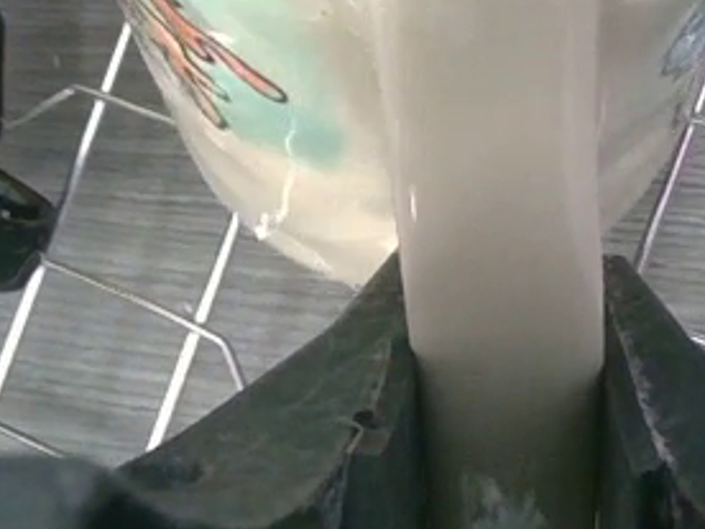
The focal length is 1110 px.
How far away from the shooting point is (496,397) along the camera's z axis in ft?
0.370

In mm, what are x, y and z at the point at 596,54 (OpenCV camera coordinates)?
(23, -19, 100)

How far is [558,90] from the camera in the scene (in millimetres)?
97

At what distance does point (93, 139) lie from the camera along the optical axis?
0.309 m

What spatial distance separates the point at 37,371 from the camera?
31.7 cm

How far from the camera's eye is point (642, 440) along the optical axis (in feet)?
0.280

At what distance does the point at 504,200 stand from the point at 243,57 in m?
0.033

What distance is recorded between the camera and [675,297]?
0.803 ft

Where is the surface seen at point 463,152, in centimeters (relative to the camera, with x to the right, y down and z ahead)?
(1.0, -1.0, 10.0)

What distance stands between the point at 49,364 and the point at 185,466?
0.242 meters

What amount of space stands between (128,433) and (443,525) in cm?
19.4

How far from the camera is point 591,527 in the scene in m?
0.124

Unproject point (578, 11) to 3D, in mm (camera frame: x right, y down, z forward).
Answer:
(20, -22, 93)

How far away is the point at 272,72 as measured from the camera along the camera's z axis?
118 mm

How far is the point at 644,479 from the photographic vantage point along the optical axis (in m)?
0.079
